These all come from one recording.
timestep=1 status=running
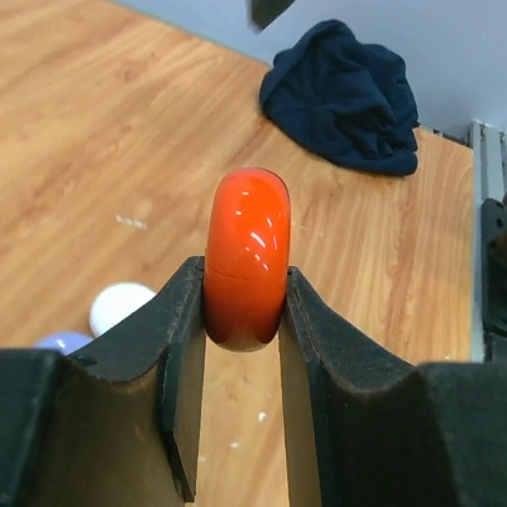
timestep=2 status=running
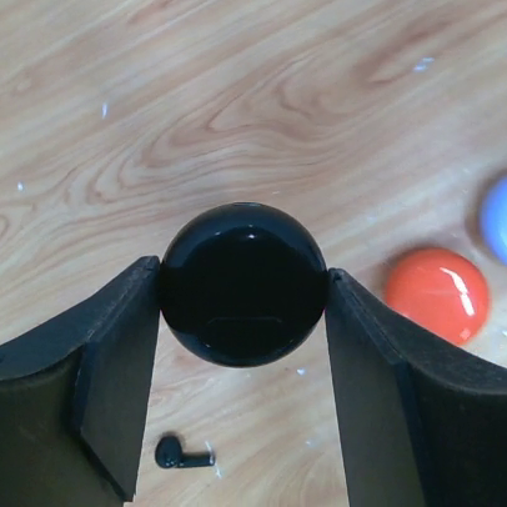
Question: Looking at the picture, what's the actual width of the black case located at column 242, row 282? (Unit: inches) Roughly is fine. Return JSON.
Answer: {"answer_in": 2}

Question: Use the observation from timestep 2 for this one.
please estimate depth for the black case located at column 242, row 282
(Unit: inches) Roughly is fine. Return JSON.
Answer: {"answer_in": 5}

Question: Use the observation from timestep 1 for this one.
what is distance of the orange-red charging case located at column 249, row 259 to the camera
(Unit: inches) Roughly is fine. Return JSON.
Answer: {"answer_in": 4}

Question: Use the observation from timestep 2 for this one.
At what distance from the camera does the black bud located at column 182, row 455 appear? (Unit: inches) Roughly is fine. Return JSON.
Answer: {"answer_in": 11}

